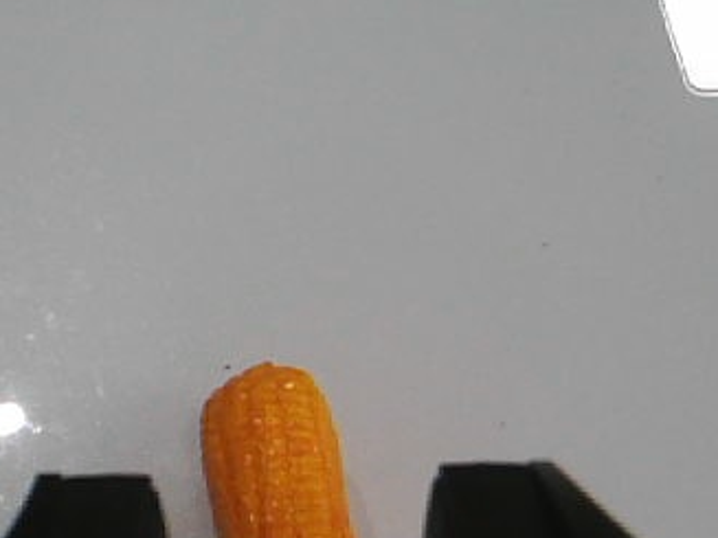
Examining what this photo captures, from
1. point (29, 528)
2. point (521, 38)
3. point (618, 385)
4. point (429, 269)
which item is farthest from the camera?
point (521, 38)

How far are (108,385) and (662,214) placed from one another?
0.23 metres

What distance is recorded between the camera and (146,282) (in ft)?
1.38

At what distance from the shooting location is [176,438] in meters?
0.38

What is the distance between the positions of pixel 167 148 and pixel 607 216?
0.19 m

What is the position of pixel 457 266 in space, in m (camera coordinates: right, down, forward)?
(0.039, -0.001, 0.431)

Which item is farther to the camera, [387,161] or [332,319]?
[387,161]

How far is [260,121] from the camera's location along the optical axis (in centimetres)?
47.6

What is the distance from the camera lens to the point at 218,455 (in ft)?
1.09

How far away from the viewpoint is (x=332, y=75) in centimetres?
49.5

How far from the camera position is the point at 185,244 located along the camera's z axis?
0.43 meters

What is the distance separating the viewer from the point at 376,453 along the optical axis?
1.245ft

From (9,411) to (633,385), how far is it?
8.86 inches

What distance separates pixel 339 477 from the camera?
33.5 centimetres

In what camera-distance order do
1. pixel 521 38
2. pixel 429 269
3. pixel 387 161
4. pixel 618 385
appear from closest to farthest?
pixel 618 385, pixel 429 269, pixel 387 161, pixel 521 38

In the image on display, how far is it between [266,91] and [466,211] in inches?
4.35

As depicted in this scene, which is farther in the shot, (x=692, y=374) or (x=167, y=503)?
(x=692, y=374)

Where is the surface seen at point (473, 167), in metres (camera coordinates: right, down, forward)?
(0.048, -0.043, 0.463)

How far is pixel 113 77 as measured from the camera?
0.49m

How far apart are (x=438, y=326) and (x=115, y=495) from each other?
0.32 metres

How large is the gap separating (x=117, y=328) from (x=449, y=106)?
7.13 inches

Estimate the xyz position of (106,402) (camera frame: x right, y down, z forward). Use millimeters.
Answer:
(-91, 49, 386)
